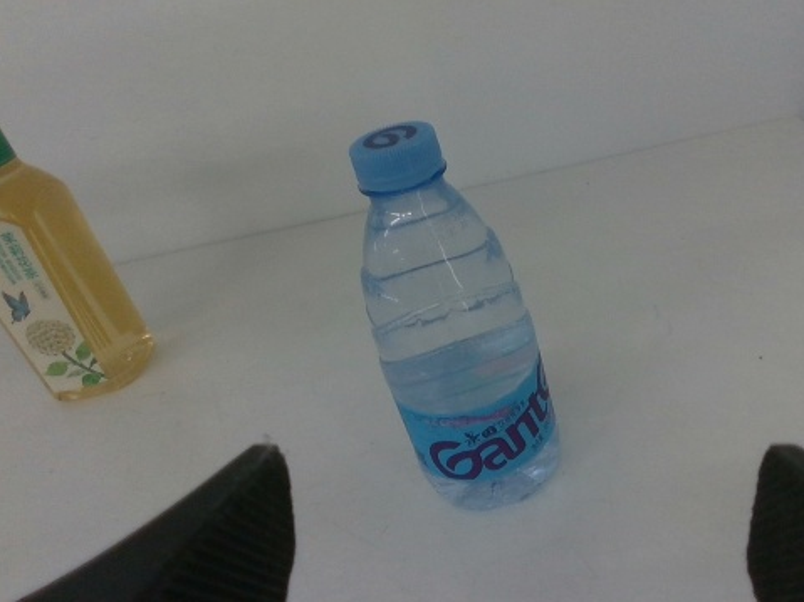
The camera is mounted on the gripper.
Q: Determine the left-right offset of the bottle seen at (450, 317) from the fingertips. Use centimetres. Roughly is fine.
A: Something like 2 cm left.
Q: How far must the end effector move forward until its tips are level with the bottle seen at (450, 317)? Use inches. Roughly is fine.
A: Estimated 6 in.
